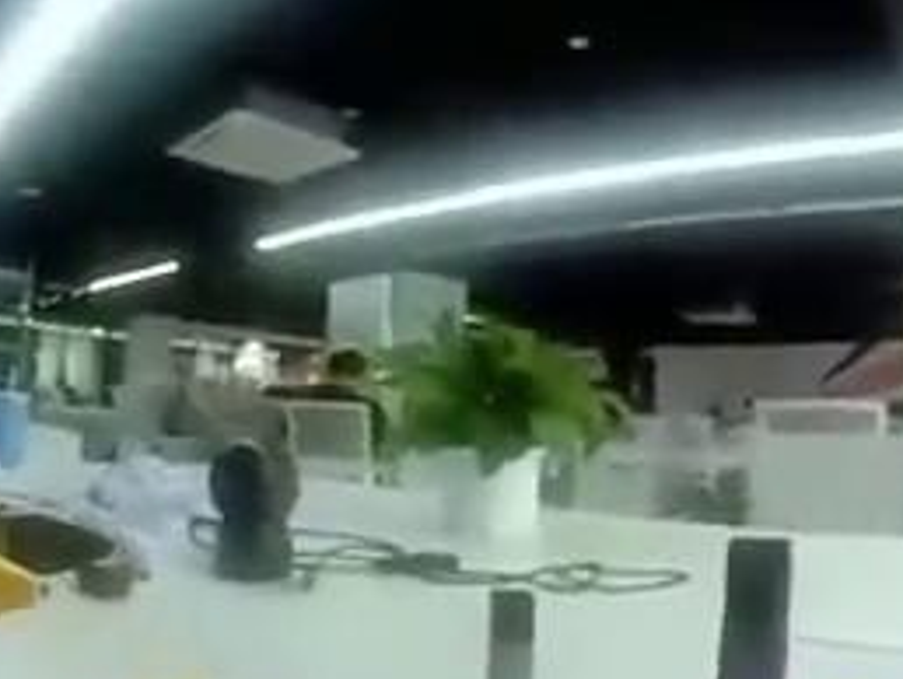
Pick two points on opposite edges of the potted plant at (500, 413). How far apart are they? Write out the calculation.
Actual size ≈ 25.0 cm
Endpoints: (441, 454), (589, 354)
Size in pixels = √((589 − 441)² + (454 − 354)²) = 179 px
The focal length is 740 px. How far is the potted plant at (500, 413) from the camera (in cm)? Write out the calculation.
Depth = focal length × actual size ÷ size in pixels = 740 × 25.0 ÷ 179 = 103.4 cm
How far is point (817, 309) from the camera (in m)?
4.865
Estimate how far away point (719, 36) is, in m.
3.048
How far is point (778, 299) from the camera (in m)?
4.964
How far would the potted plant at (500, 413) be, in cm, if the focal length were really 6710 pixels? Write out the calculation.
Depth = focal length × actual size ÷ size in pixels = 6710 × 25.0 ÷ 179 = 937.2 cm
